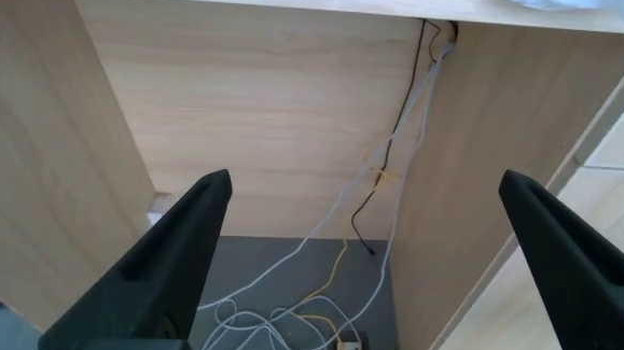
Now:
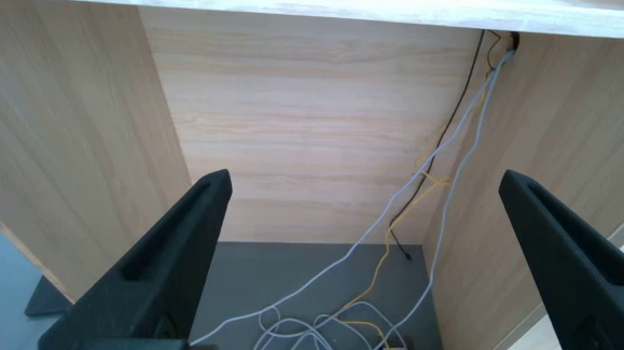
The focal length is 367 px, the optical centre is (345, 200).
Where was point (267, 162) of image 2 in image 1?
[222, 154]
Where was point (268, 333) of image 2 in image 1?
[223, 325]
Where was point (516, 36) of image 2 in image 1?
[456, 27]
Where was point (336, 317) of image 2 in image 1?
[293, 310]
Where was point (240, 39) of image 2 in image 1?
[180, 29]
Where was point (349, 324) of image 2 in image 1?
[305, 318]
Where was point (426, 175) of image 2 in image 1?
[379, 169]
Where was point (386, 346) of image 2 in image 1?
[339, 340]
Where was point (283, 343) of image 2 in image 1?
[237, 335]
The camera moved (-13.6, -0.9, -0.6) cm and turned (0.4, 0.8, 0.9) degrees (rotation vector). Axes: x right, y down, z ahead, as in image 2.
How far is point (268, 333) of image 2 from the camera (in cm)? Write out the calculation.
Same point in image 1: (223, 325)
Lens distortion: small
Corrected for the turn = (223, 325) rotated by (-0.4, -0.8, -0.9) degrees = (219, 330)
Disparity in x = 219 − 268 = -49 px
Pixels from centre = 219 − 345 = -126 px
Depth = (focal length × move right − pixels from centre × move ahead) ÷ disparity = (367 × (-13.6) − (-126) × (-0.6)) ÷ (-49) = (-4991.2 − 75.6) ÷ (-49) = -5066.8 ÷ (-49) = 103.4 cm
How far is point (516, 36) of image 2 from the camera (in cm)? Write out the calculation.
Same point in image 1: (456, 27)
Lens distortion: small
Corrected for the turn = (456, 27) rotated by (-0.4, -0.8, -0.9) degrees = (447, 29)
Disparity in x = 447 − 516 = -69 px
Pixels from centre = 447 − 345 = 102 px
Depth = (focal length × move right − pixels from centre × move ahead) ÷ disparity = (367 × (-13.6) − 102 × (-0.6)) ÷ (-69) = (-4991.2 − (-61.2)) ÷ (-69) = -4930 ÷ (-69) = 71.4 cm
